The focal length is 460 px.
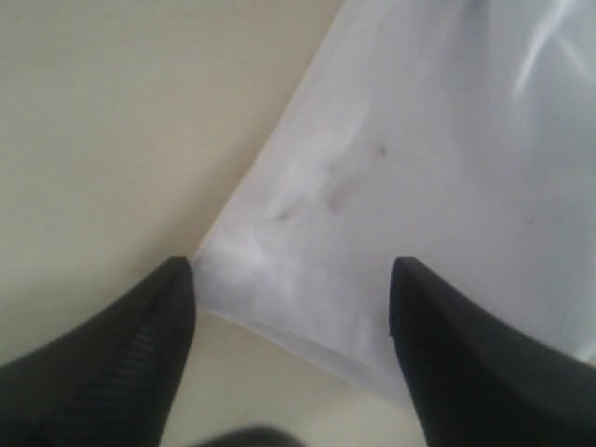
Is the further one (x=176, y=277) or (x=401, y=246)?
(x=401, y=246)

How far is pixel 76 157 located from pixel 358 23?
8.2cm

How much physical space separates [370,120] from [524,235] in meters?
0.073

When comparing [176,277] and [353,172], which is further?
[353,172]

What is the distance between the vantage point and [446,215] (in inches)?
5.94

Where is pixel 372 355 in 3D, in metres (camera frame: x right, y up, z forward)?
(0.027, -0.053, 0.161)

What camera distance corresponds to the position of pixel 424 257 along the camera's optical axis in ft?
0.504

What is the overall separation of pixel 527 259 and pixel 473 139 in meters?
0.052

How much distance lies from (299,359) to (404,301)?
0.061 metres

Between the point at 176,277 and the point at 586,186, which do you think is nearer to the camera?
the point at 176,277

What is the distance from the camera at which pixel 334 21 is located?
4.82 inches

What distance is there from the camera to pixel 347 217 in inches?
5.60

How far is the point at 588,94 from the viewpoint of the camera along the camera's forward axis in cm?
15.0

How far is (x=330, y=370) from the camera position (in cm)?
16.0

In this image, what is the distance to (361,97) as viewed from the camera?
13.1cm

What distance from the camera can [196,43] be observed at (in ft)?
0.382

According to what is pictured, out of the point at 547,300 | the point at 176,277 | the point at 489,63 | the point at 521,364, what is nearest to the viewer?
the point at 521,364

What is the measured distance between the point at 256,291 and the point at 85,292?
0.049 metres

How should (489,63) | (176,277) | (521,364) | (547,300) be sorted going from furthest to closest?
(547,300), (489,63), (176,277), (521,364)

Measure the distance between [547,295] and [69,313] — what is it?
0.535 feet

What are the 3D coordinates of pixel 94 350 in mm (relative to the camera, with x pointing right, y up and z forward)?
(-33, -24, 75)

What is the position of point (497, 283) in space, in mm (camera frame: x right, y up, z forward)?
(72, -29, 165)

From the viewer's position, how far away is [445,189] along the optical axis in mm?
148
